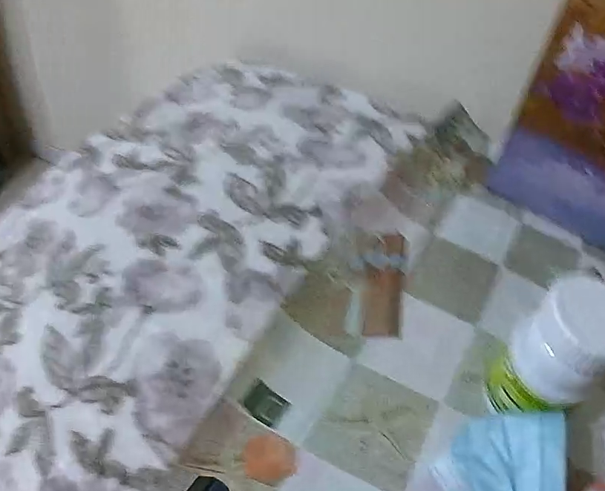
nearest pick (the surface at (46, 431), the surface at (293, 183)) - the surface at (46, 431)
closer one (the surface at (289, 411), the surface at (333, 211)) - the surface at (289, 411)
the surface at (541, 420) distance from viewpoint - 8 inches
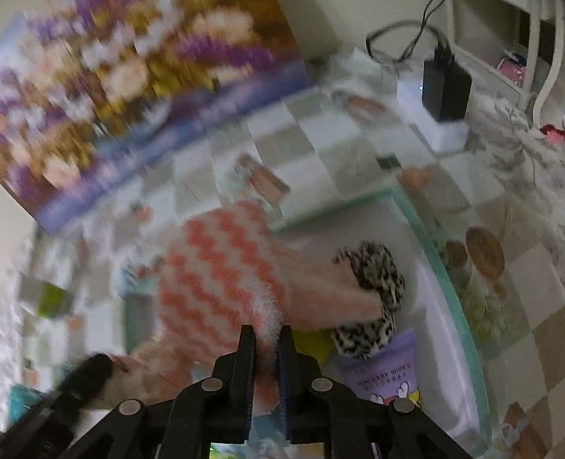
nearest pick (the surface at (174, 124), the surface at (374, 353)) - the surface at (374, 353)
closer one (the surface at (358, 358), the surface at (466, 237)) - the surface at (358, 358)
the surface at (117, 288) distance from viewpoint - 12 inches
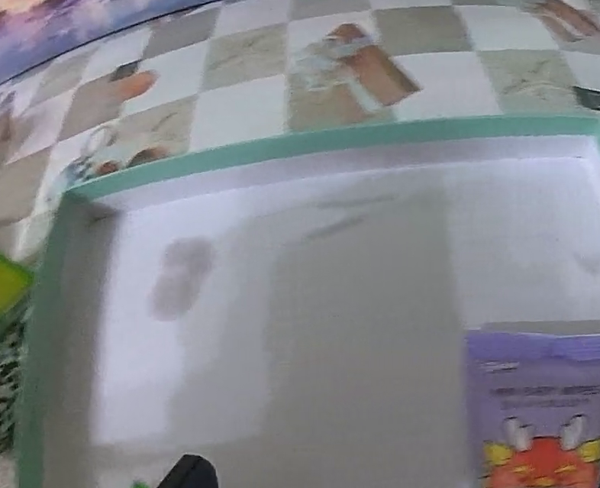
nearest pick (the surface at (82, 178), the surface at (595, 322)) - the surface at (595, 322)
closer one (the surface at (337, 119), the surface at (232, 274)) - the surface at (232, 274)
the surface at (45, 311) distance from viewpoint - 8 inches
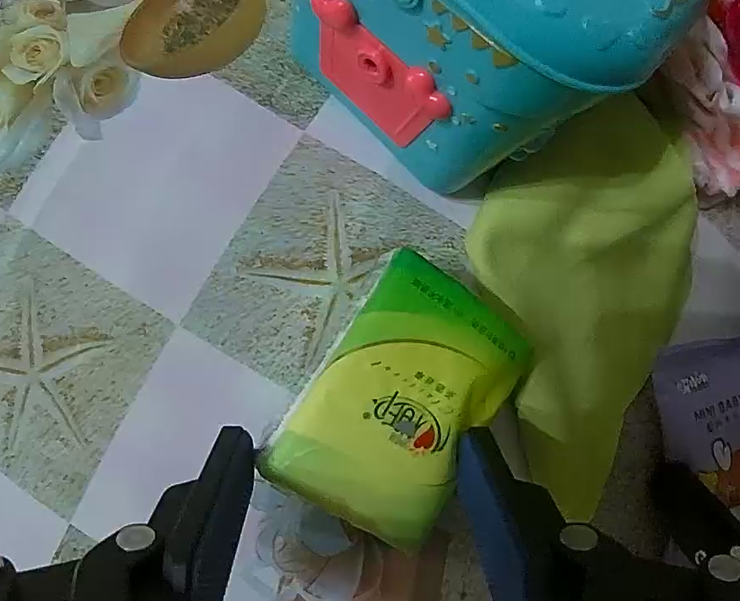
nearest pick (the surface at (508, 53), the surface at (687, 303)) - the surface at (508, 53)
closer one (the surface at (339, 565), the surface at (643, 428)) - the surface at (339, 565)
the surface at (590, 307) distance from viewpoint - 6 inches
